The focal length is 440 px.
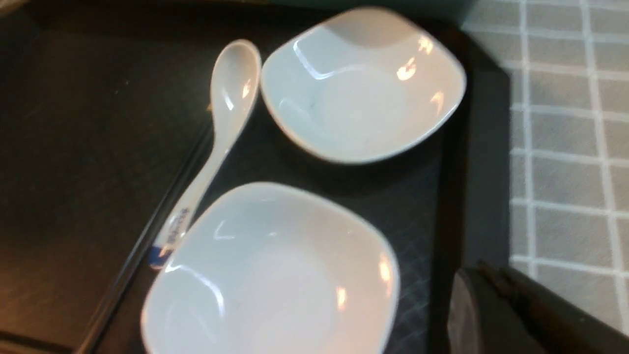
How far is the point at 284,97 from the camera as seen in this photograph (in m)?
0.329

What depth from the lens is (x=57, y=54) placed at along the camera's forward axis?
1.325ft

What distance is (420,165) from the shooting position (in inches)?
12.69

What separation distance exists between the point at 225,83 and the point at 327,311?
0.655 feet

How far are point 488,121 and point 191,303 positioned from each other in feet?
0.726

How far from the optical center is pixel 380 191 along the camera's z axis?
1.028ft

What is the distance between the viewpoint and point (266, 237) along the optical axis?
0.937 ft

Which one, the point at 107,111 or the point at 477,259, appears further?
the point at 107,111

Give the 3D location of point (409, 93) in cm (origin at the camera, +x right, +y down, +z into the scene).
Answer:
(6.6, -7.1, 34.4)

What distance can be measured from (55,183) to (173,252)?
0.432 feet

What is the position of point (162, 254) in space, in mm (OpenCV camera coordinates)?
(-103, 45, 286)

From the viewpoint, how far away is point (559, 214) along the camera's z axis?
296mm

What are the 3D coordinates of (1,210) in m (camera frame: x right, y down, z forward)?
(-0.231, 0.018, 0.320)

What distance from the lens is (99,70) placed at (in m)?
0.390

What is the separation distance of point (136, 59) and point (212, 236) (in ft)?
0.686

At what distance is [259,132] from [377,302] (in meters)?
0.168

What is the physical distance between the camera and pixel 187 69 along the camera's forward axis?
38.9cm

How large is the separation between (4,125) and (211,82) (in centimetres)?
17.0

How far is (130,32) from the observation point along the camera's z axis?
41.4 centimetres
